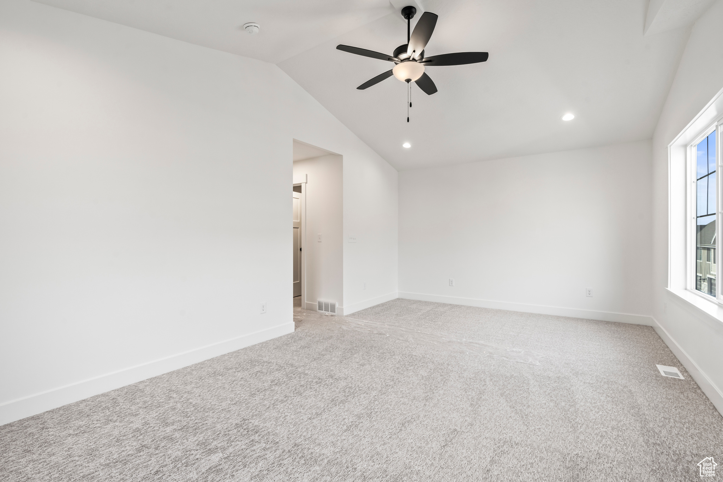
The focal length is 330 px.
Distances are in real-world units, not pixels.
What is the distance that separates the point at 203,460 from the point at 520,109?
14.1 feet

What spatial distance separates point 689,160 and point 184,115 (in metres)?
4.73

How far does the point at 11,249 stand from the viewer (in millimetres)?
2107

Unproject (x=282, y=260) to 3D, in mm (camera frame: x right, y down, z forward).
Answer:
(-907, 220, 3855)

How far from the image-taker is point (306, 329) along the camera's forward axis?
409 centimetres

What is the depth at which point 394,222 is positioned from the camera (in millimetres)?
6082

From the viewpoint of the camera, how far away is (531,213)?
16.2 ft

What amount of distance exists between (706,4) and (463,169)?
10.8ft

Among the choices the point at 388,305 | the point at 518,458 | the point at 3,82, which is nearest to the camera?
the point at 518,458

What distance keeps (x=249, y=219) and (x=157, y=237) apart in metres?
0.91

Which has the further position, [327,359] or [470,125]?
[470,125]

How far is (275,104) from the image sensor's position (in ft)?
12.3

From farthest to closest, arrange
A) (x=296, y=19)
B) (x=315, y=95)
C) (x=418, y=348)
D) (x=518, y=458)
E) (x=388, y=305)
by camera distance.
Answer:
(x=388, y=305), (x=315, y=95), (x=418, y=348), (x=296, y=19), (x=518, y=458)

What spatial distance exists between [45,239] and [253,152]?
186 cm

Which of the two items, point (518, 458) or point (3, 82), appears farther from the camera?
point (3, 82)

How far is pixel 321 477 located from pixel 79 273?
2.17 meters

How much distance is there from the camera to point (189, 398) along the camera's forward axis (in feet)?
7.78

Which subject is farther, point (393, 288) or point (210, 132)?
point (393, 288)

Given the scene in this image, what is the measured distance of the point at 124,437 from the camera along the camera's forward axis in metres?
1.92

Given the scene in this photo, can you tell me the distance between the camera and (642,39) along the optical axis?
2.72 m

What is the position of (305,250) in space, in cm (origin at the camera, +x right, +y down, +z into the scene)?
(-87, 14, 519)

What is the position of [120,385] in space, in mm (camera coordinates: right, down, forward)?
(-1846, 1104, 2559)

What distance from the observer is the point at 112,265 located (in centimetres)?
253
